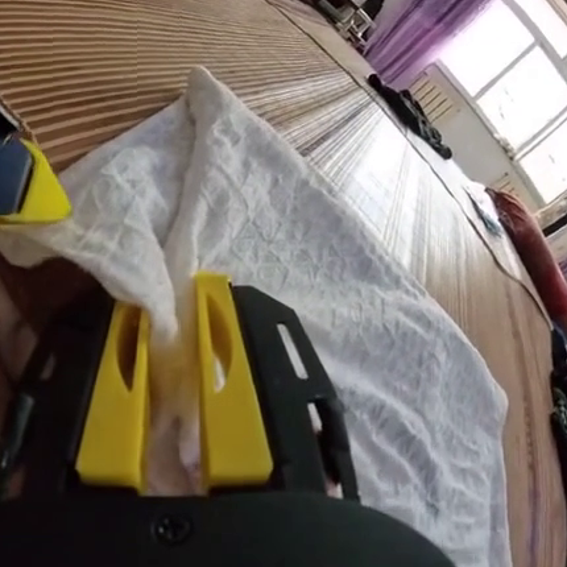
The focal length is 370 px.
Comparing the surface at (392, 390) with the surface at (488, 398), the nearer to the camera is the surface at (392, 390).
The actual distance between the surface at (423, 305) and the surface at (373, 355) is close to 190 millimeters.
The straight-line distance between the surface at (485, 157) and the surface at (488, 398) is 6573 millimeters.
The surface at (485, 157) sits 5946 millimeters from the camera.
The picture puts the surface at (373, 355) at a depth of 450 millimeters.
